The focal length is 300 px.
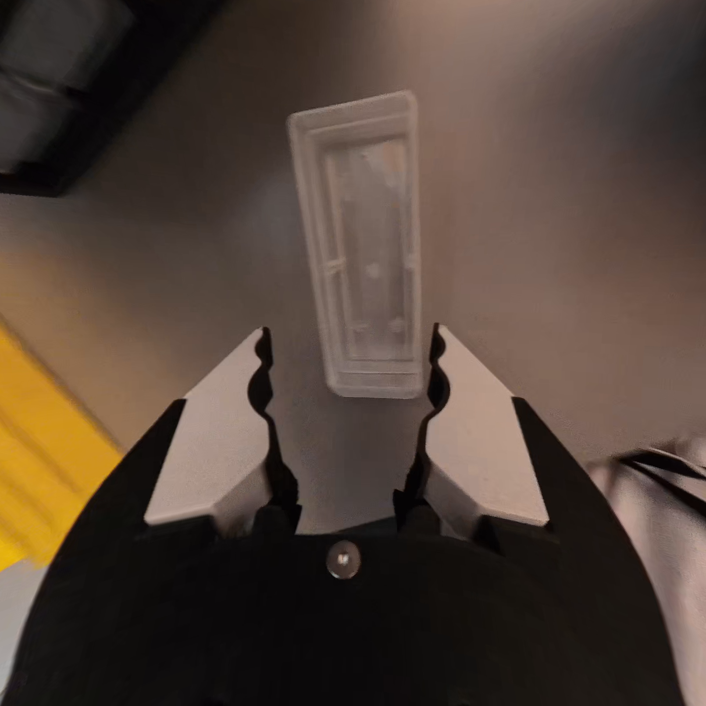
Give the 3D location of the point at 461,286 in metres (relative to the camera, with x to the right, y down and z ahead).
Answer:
(0.067, -0.041, 0.181)

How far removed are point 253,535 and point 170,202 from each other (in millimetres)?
223

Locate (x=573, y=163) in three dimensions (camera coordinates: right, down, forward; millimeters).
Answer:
(111, -95, 149)

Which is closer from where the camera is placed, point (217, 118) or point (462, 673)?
point (462, 673)

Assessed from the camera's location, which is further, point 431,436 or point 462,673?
point 431,436

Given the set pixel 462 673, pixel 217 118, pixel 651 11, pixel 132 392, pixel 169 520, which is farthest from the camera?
pixel 132 392

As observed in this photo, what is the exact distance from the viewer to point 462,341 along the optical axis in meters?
0.194

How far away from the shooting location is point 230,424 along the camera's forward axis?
81 mm

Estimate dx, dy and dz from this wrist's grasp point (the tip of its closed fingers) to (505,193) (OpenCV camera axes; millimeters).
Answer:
(83, -72, 7)

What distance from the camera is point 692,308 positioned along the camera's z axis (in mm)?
160

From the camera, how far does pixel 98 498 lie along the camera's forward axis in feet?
0.208

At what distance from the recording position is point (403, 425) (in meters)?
0.227

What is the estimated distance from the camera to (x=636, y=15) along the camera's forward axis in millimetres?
126

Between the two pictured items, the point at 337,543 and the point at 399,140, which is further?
the point at 399,140

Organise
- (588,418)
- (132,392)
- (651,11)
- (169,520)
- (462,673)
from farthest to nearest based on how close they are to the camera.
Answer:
(132,392), (588,418), (651,11), (169,520), (462,673)

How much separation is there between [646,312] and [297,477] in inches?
10.93

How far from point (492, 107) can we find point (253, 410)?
0.592 ft

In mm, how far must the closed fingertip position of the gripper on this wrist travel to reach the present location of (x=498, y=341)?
100

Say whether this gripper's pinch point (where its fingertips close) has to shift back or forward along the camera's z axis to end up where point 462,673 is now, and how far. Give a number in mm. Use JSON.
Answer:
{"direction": "back", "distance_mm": 114}

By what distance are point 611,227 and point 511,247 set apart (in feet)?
0.156

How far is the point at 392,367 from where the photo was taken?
208mm

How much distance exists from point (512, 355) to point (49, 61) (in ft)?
0.916

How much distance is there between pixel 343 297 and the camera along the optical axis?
0.199 meters

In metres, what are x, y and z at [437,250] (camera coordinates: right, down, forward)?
(0.050, -0.061, 0.177)

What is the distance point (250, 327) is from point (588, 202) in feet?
0.719

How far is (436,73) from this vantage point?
0.147 meters

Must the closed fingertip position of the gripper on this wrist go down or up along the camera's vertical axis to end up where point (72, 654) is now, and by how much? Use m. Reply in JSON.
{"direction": "down", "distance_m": 0.058}
